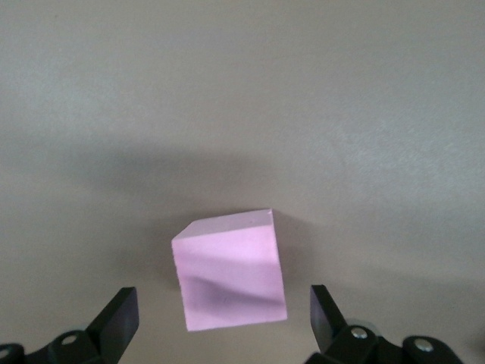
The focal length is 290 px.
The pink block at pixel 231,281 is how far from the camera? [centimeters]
17.5
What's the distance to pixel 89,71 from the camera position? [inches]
9.2
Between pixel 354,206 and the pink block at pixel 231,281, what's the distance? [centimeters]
11.1
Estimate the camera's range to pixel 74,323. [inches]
9.9
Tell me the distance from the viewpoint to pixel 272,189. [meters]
0.227
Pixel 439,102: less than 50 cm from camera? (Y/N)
Y
